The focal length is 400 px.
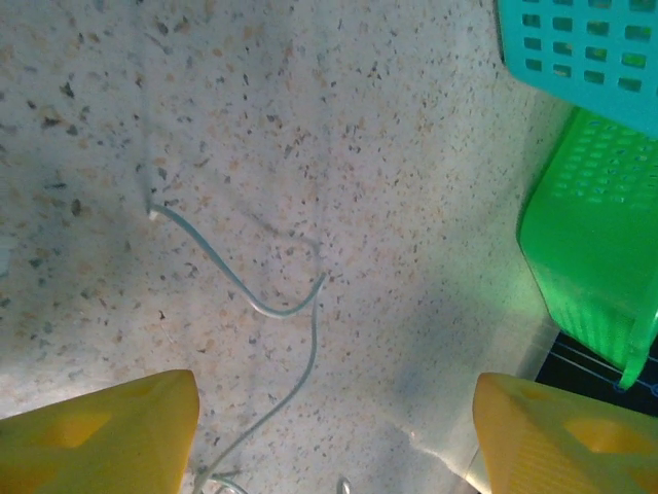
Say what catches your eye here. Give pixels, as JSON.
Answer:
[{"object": "thin grey-blue strand", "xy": [257, 304]}]

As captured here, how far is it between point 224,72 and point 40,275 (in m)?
0.066

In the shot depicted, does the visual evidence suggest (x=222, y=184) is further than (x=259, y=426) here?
No

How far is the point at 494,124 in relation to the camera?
216 mm

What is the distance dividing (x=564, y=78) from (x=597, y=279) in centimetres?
13.7

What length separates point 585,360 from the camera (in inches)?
23.58

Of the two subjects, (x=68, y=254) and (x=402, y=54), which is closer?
(x=68, y=254)

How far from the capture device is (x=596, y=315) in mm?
290

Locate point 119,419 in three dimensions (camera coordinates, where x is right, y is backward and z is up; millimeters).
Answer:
(-36, -68, -30)

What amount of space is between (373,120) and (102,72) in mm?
92

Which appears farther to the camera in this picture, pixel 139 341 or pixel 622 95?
pixel 622 95

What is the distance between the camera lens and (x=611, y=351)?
353mm

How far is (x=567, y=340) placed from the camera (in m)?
0.621

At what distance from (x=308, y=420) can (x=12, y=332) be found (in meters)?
0.133

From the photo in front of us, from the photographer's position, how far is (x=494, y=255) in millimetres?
284

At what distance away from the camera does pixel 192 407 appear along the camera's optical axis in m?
0.093

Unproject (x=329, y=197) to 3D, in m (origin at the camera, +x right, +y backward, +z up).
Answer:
(0.000, -0.147, 0.018)

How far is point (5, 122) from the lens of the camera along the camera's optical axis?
77mm
